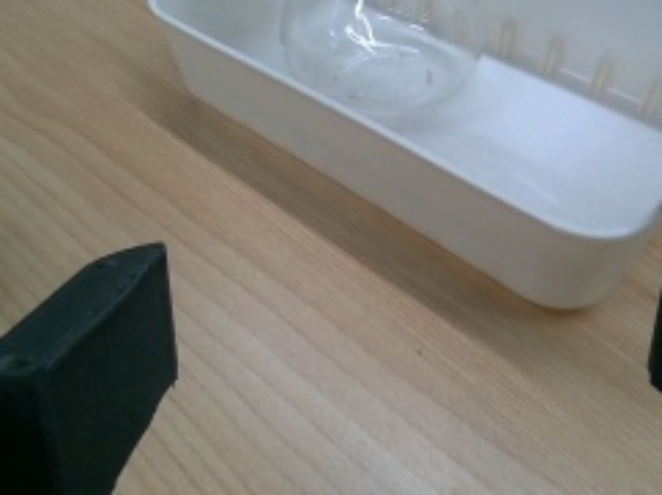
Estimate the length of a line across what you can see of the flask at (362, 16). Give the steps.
True span ≈ 10.0 cm
Opposite edges: (283, 16), (474, 16)
Span in pixels = 474 - 283 = 191 px
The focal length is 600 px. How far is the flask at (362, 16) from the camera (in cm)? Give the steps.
Distance from the camera = focal length × true span / span in pixels = 600 × 10.0 / 191 = 31.4 cm
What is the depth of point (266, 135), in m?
0.248
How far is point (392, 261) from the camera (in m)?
0.220
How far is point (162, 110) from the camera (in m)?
0.284
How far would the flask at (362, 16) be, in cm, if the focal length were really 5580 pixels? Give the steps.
Distance from the camera = focal length × true span / span in pixels = 5580 × 10.0 / 191 = 292.1 cm
